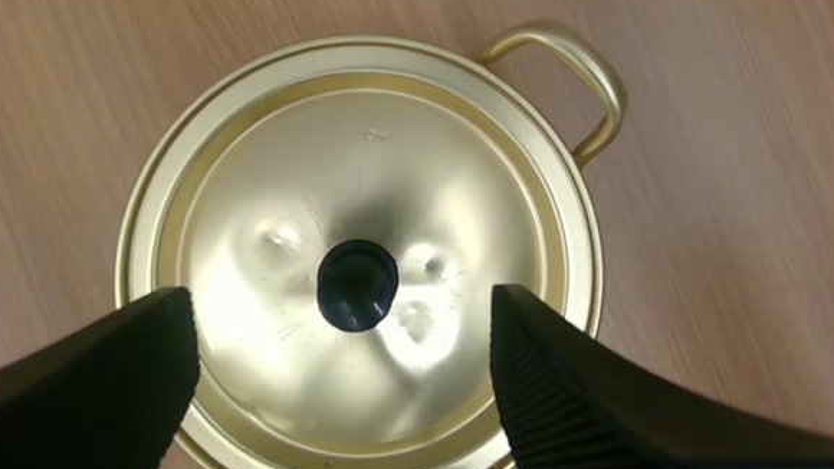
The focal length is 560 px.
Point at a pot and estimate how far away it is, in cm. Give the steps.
Position in the image: (342, 197)
Endpoints: (117, 266), (601, 266)
Apparent span = 601 − 117 = 484 px
Real span ≈ 17.4 cm
Depth = focal length × real span / apparent span = 560 × 17.4 / 484 = 20.1 cm
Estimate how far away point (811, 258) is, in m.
0.281
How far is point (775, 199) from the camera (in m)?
0.280
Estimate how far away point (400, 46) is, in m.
0.203
